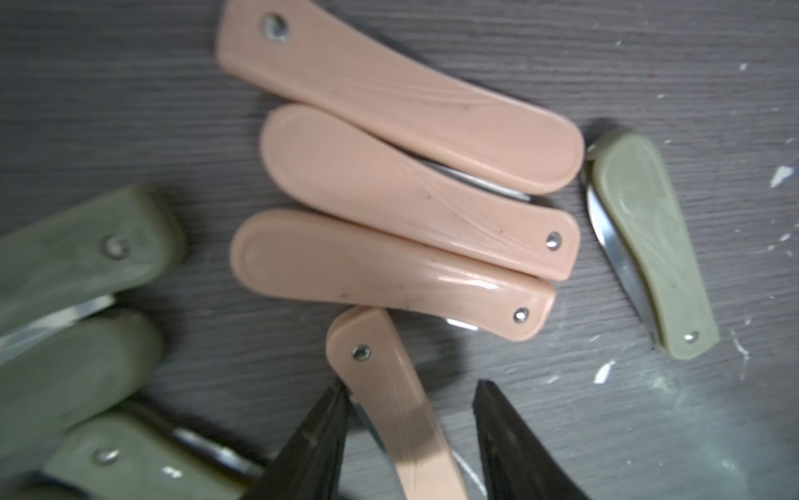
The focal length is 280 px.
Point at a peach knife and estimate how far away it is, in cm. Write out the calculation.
Pixel: (375, 359)
Edge pixels: (365, 425), (426, 395)
Size in pixels = √((426 - 365)² + (425 - 395)²) = 68 px
Real size ≈ 2.1 cm
Depth = focal length · real size / size in pixels = 280 · 2.1 / 68 = 8.6 cm
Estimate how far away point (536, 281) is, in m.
0.089
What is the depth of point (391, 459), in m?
0.092
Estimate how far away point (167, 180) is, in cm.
7.0
